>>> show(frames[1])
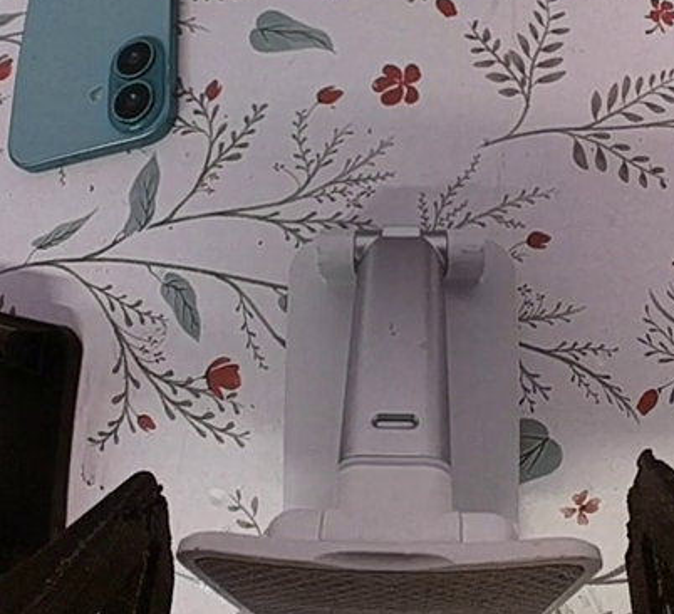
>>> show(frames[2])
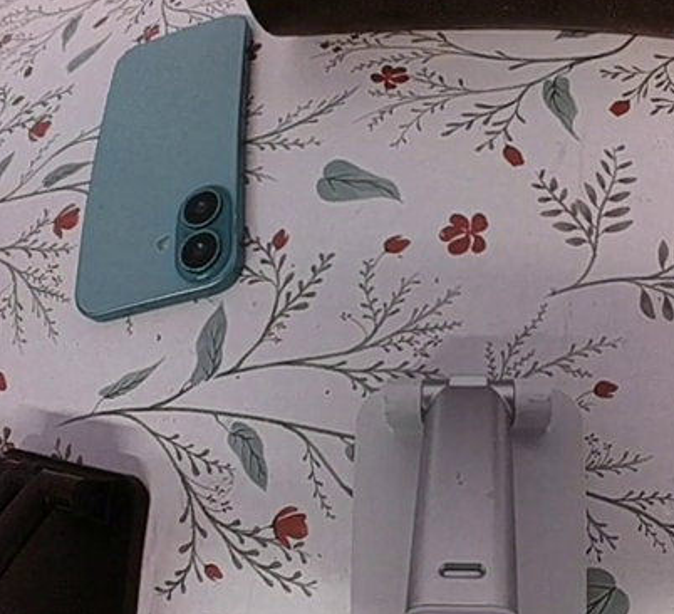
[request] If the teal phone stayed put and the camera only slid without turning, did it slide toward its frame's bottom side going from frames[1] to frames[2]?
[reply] no
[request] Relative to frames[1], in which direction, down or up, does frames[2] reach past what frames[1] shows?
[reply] up
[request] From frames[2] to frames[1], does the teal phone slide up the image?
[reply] yes
